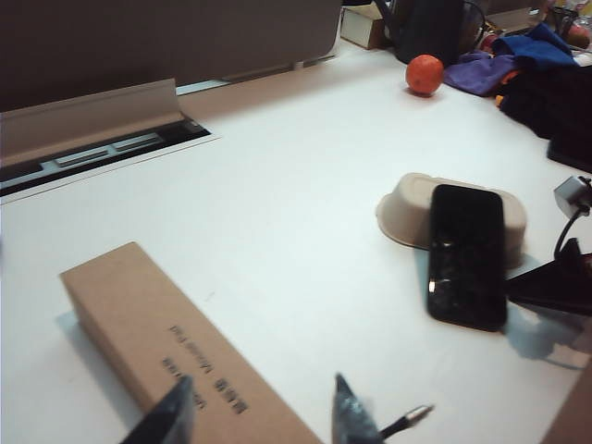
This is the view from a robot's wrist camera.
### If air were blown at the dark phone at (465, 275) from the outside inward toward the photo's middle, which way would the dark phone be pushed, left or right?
Left

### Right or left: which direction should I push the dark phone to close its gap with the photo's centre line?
Left

